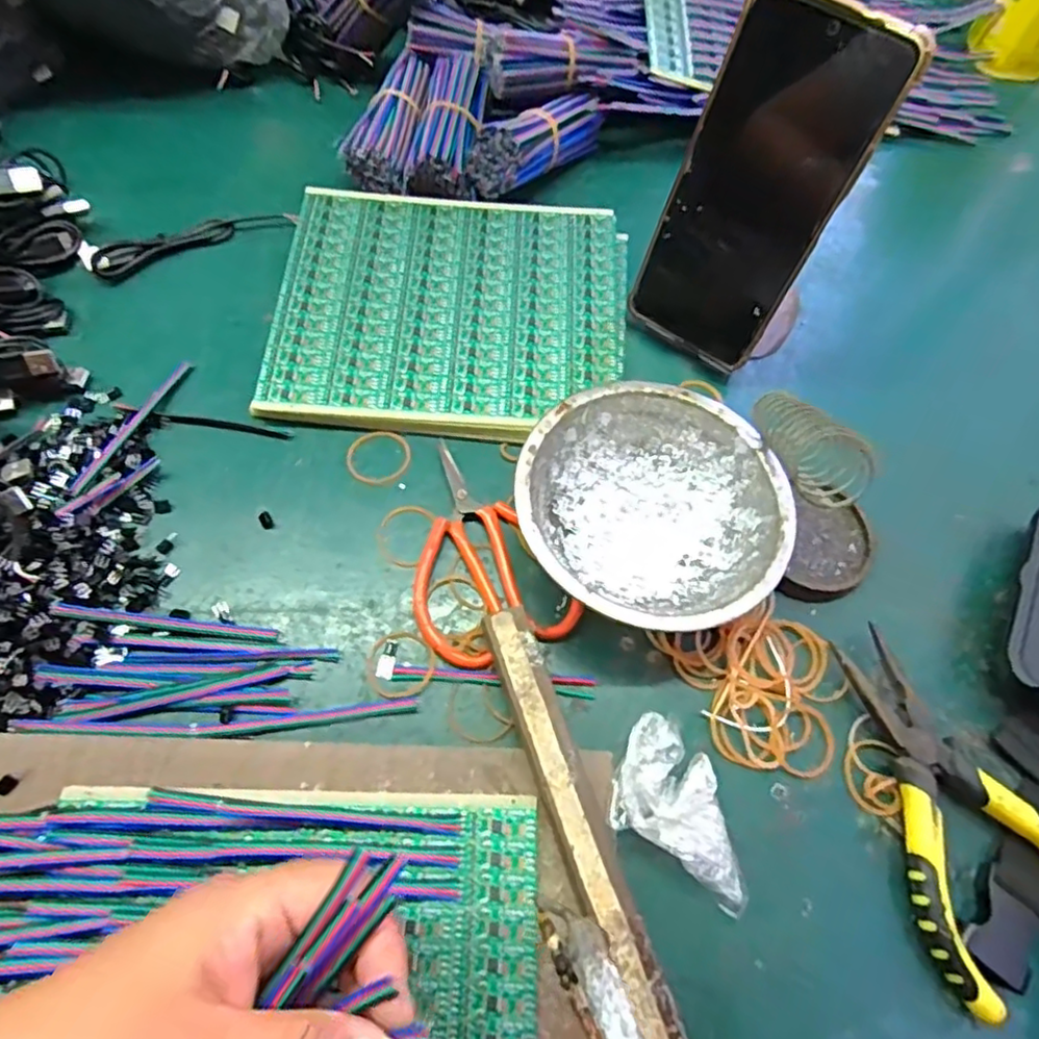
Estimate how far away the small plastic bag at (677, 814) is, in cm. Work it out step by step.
Endpoints: (644, 713), (736, 917)
Actual span ≈ 9.4 cm
Span in pixels = √((736 - 644)² + (917 - 713)²) = 224 px
Focal length ≈ 660 px
Depth = focal length · actual span / span in pixels = 660 · 9.4 / 224 = 27.7 cm
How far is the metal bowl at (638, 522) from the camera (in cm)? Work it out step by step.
Endpoints: (515, 506), (796, 508)
Actual span ≈ 13.7 cm
Span in pixels = √((796 - 515)² + (508 - 506)²) = 281 px
Depth = focal length · actual span / span in pixels = 660 · 13.7 / 281 = 32.2 cm
